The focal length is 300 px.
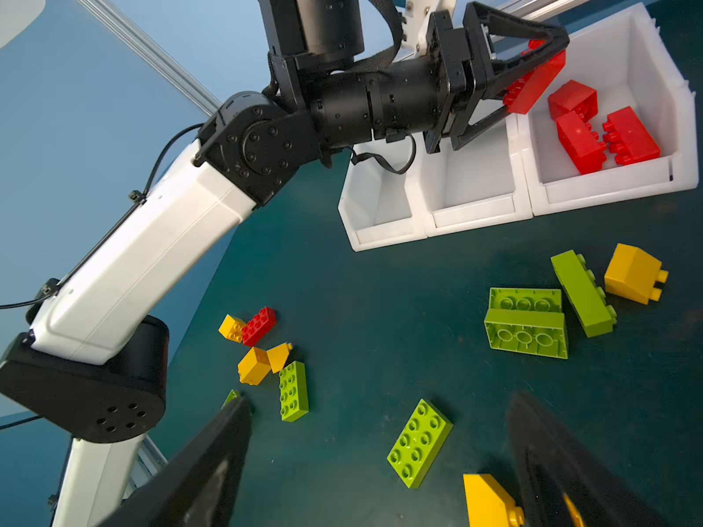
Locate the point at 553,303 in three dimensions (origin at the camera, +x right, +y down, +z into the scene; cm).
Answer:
(19.2, 3.5, 27.3)

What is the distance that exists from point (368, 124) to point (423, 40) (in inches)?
2.97

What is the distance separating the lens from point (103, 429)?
264mm

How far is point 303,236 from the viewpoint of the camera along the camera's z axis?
1.975 ft

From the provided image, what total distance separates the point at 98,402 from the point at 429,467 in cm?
28.9

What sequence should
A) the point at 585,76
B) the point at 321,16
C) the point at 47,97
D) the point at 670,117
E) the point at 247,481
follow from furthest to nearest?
the point at 47,97 > the point at 247,481 > the point at 585,76 > the point at 670,117 > the point at 321,16

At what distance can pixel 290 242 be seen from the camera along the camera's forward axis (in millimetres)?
625

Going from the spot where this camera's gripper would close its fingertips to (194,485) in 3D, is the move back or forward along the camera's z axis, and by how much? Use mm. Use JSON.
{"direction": "back", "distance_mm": 23}

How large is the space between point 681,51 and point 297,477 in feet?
2.088

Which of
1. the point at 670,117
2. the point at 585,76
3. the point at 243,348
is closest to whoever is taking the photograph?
the point at 670,117

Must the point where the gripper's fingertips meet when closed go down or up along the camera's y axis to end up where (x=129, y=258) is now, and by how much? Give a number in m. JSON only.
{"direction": "up", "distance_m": 0.051}

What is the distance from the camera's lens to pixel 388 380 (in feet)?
1.161

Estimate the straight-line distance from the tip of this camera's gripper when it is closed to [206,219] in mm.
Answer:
197

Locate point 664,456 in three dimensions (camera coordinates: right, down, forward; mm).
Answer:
(219, 126, 200)

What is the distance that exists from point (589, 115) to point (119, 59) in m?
0.918

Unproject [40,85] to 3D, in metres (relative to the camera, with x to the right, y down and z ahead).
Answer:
(-0.607, -0.325, 0.594)

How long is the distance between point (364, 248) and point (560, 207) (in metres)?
0.245

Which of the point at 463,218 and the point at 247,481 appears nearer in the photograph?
the point at 463,218

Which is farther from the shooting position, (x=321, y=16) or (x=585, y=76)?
(x=585, y=76)

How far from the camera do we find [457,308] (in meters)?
0.339

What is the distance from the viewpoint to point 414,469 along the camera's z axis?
27.9 centimetres

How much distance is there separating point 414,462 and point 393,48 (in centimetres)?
33.6

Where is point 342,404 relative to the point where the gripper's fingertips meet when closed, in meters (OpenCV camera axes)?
(-0.020, 0.117, 0.282)

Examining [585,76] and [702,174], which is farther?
[585,76]

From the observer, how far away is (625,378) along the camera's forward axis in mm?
228

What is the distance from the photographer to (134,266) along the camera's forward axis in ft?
0.741

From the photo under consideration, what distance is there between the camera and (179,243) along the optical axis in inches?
9.12
